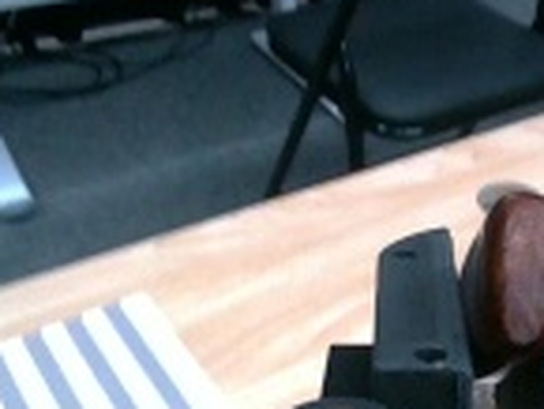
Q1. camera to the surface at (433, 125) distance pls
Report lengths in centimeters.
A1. Approximately 106.4 cm

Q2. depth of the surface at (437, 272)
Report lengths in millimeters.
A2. Approximately 96 mm

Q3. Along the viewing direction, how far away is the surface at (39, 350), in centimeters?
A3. Approximately 46.2 cm

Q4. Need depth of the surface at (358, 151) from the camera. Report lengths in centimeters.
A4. Approximately 107.4 cm

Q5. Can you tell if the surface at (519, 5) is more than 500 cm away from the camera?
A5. No

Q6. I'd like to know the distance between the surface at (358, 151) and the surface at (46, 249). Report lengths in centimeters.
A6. Approximately 73.9 cm

